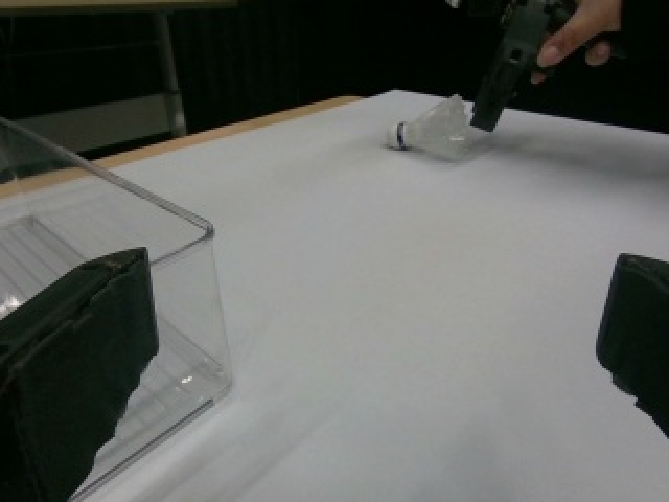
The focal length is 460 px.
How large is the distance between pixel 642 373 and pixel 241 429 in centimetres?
14.8

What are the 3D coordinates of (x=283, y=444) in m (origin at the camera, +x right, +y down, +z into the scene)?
(-0.020, 0.076, 0.177)

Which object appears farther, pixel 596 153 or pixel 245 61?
pixel 245 61

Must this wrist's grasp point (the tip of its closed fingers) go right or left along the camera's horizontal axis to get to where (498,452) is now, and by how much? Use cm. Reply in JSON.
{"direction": "right", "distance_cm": 5.4}

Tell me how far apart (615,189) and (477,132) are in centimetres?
18.0

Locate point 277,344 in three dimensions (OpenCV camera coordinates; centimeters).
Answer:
(-2.9, 4.6, 22.6)

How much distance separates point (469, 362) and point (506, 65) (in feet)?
0.957

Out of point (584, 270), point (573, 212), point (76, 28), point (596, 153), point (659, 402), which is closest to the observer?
point (659, 402)

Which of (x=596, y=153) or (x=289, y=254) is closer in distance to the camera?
(x=289, y=254)

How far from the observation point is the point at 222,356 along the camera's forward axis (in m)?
0.187

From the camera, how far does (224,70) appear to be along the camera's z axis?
1.806m

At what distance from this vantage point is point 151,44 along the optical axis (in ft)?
5.447

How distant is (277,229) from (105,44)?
160.3 cm

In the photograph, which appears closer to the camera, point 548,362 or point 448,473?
point 448,473

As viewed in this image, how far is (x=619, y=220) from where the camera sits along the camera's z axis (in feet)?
1.128

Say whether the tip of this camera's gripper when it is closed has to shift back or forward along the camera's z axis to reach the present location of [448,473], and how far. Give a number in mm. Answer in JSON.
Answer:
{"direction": "forward", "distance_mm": 53}

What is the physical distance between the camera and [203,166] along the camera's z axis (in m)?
0.436

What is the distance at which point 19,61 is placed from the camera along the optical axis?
4.715ft

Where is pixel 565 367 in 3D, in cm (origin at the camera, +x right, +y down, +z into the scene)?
(10.9, 5.5, 21.3)

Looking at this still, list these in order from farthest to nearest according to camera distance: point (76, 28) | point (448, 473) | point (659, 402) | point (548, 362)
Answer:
point (76, 28) > point (548, 362) > point (448, 473) > point (659, 402)

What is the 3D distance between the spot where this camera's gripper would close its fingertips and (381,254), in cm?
18.9

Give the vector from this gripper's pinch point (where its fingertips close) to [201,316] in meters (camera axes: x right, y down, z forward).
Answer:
(-0.059, 0.017, 0.056)

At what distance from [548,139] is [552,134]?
0.016 meters

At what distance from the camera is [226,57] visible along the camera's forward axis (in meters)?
1.787

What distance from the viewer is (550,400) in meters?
0.195

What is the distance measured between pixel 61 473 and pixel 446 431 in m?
0.152

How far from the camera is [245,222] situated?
33.9 centimetres
